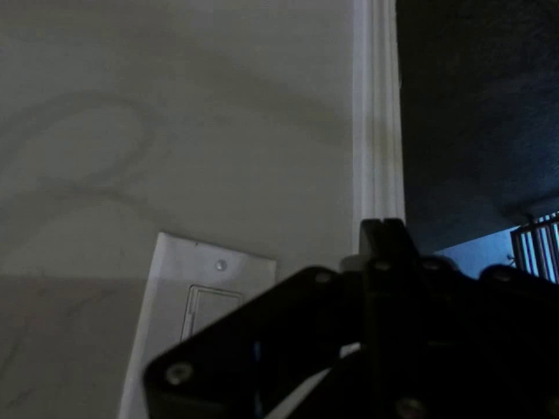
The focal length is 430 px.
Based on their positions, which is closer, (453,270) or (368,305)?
(368,305)

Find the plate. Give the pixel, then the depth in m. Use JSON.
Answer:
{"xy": [158, 326], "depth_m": 0.246}

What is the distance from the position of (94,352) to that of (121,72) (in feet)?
0.56

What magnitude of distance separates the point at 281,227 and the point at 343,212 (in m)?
0.07

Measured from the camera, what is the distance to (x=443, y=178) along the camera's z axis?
218.8 centimetres

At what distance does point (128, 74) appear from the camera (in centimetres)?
28.5

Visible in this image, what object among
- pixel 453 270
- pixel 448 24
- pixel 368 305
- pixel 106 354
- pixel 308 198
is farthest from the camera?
pixel 448 24

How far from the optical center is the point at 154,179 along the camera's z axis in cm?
27.3

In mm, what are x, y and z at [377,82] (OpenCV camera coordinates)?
(98, -127, 422)

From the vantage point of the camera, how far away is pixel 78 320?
22.9 cm

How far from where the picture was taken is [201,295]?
10.43 inches

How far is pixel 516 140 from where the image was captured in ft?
6.26

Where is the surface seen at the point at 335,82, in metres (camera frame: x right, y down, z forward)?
(0.052, -0.118, 0.392)

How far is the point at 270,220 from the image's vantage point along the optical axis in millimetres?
309

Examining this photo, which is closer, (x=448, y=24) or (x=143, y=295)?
(x=143, y=295)

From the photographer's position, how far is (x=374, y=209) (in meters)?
0.36

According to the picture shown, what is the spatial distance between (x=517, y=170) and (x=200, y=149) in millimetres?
2234

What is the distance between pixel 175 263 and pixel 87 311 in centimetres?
5.3
